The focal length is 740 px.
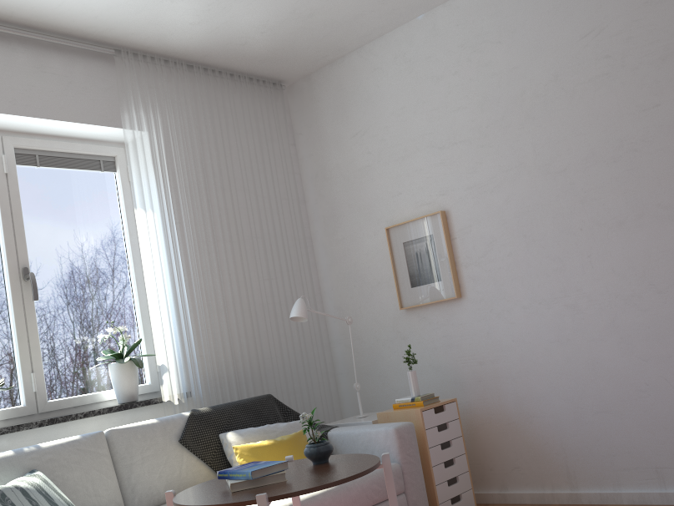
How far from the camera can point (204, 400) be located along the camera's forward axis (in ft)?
13.5

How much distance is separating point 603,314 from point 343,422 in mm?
1572

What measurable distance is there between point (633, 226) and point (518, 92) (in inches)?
38.6

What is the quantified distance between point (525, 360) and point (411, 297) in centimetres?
81

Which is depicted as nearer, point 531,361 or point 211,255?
point 531,361

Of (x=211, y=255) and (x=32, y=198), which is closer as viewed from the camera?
(x=32, y=198)

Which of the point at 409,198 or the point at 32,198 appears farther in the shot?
the point at 409,198

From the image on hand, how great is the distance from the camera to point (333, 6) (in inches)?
165

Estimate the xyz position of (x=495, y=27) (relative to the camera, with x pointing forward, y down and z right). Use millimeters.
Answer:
(4156, -1255, 884)

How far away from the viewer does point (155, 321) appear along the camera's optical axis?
4013 millimetres

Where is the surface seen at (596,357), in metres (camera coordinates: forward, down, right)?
(3.78, 0.54, 1.34)

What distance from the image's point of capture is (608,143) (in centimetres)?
373

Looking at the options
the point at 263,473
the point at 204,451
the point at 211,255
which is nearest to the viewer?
the point at 263,473

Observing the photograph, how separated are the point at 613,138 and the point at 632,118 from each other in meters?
0.13

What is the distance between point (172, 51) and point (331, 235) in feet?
5.05

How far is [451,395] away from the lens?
4.39m

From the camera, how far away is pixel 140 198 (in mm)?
4112

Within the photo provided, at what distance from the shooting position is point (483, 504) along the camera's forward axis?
4.20m

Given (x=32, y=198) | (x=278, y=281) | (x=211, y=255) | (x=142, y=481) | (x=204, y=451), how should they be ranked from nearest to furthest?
(x=142, y=481) → (x=204, y=451) → (x=32, y=198) → (x=211, y=255) → (x=278, y=281)

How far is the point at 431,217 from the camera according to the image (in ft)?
14.5

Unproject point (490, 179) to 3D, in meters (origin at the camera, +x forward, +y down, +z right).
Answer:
(4.19, -0.41, 0.87)

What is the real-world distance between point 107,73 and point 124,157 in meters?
0.49

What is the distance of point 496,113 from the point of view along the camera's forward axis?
416 cm
